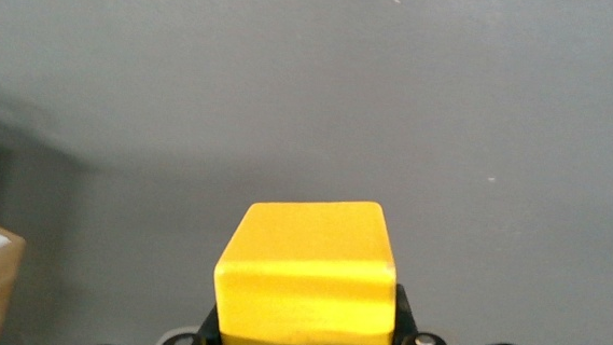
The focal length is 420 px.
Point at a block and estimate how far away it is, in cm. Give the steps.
Position in the image: (305, 271)
Edges: (218, 306), (395, 304)
Apparent span = sqrt((395 - 218)^2 + (306 - 304)^2) = 177 px
Physical span ≈ 5.1 cm
Distance = focal length * physical span / apparent span = 420 * 5.1 / 177 = 12.1 cm
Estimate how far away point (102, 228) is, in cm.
62.2
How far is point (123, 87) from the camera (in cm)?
56.3
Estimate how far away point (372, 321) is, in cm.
11.7
